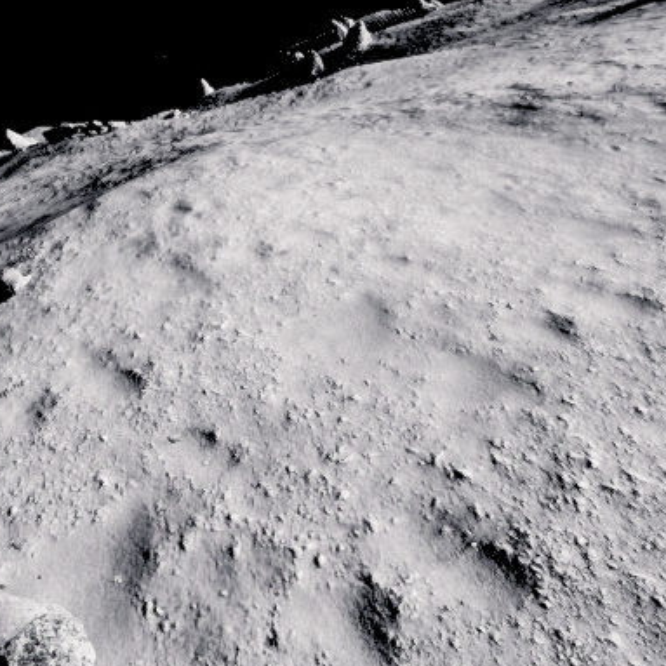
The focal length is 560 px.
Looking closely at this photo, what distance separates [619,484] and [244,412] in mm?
3359

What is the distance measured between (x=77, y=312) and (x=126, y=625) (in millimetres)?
4846

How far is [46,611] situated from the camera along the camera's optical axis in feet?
12.5

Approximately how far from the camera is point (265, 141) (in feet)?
53.8

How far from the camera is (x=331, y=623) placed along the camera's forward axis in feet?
12.6

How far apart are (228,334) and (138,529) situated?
2.88m

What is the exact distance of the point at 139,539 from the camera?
4.40 metres

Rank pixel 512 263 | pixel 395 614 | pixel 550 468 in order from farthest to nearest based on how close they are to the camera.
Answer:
pixel 512 263 → pixel 550 468 → pixel 395 614

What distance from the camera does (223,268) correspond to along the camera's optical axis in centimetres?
823

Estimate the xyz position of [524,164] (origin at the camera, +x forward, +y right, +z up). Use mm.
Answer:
(11756, 3535, 3138)

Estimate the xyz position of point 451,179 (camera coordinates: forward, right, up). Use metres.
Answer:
(11.28, 2.11, 2.79)

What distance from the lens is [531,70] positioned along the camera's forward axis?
23.0m

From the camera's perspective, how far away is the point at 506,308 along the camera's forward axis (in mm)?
7047

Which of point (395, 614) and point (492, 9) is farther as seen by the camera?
point (492, 9)

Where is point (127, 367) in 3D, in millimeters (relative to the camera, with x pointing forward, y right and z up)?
(6344, -2453, -412)

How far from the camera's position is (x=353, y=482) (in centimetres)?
486

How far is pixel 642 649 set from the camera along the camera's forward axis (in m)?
3.70

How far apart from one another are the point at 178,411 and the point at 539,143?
34.5 ft

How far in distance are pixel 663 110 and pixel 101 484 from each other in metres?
14.5

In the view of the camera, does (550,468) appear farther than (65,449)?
No

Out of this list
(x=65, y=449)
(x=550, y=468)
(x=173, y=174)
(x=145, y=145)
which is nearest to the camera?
(x=550, y=468)

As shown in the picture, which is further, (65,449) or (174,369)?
(174,369)

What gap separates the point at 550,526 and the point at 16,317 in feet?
23.1
